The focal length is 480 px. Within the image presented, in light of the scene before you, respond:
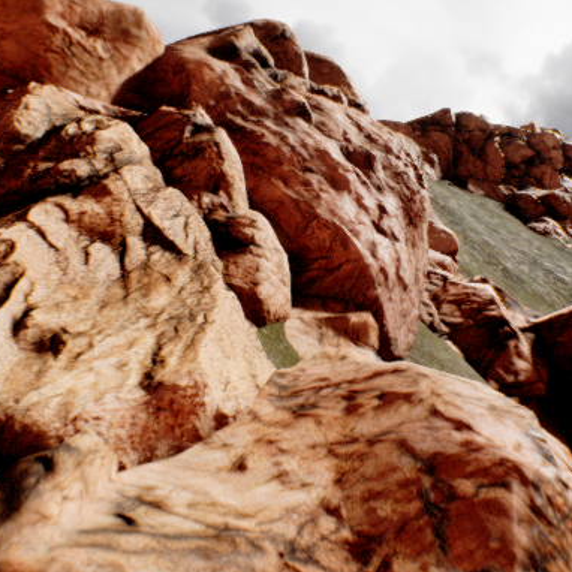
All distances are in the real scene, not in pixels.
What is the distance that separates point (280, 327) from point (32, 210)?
426 cm

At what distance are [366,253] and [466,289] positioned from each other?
311 inches

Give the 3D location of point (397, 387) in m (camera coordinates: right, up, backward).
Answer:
(1.44, -1.25, -6.16)

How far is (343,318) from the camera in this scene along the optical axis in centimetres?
960

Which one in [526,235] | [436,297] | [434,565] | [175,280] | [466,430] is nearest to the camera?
[434,565]

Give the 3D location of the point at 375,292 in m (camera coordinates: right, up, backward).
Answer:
(1.92, -0.11, -10.13)

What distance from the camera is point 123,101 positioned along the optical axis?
10.6 metres

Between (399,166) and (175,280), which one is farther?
(399,166)

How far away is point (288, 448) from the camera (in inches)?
222

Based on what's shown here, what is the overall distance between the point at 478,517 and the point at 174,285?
478cm

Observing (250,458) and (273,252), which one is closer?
(250,458)

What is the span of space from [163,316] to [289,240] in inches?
169

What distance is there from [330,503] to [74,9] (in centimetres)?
1015

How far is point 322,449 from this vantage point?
556 centimetres

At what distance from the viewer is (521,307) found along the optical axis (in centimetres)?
2205

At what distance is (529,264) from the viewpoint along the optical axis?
42568 mm

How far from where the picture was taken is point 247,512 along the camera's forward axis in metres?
4.74

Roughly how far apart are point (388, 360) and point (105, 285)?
239 inches

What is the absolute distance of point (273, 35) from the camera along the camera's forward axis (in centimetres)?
1532

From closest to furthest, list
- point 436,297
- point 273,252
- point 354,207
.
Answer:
point 273,252
point 354,207
point 436,297

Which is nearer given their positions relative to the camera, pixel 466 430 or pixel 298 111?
pixel 466 430

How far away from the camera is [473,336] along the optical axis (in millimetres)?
14880

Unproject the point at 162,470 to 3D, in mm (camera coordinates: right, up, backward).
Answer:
(-1221, -1841, -5339)
